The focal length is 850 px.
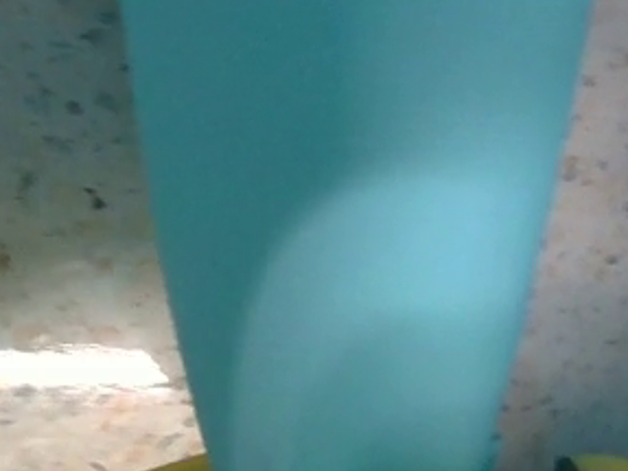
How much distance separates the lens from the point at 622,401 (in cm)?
18.8

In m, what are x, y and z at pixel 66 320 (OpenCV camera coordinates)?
(-0.031, 0.011, 0.111)

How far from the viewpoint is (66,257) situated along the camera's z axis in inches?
4.22

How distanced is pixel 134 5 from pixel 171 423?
2.46 inches

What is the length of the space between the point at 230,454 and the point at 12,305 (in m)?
0.04

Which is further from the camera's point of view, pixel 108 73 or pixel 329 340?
pixel 329 340

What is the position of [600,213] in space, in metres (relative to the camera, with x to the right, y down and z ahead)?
(0.053, -0.004, 0.155)

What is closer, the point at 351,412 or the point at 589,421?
the point at 351,412

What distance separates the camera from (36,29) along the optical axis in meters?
0.09

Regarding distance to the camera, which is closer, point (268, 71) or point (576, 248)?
point (268, 71)

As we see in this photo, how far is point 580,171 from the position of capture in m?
0.15

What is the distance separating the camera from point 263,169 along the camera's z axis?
0.337 feet

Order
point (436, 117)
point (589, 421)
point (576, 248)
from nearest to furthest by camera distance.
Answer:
point (436, 117)
point (576, 248)
point (589, 421)

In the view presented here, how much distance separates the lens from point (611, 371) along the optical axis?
18.1cm

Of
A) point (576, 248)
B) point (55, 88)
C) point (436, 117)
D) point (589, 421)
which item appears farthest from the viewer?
point (589, 421)

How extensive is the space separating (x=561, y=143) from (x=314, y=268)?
5.4 centimetres

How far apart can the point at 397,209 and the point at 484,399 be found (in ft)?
0.18

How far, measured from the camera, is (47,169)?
0.331 feet

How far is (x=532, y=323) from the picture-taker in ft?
0.52

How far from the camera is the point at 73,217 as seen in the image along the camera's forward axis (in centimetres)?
10.5

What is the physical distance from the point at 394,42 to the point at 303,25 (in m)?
0.01

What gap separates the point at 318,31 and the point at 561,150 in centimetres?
5.9

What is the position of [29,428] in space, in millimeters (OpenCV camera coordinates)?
(-37, 25, 116)
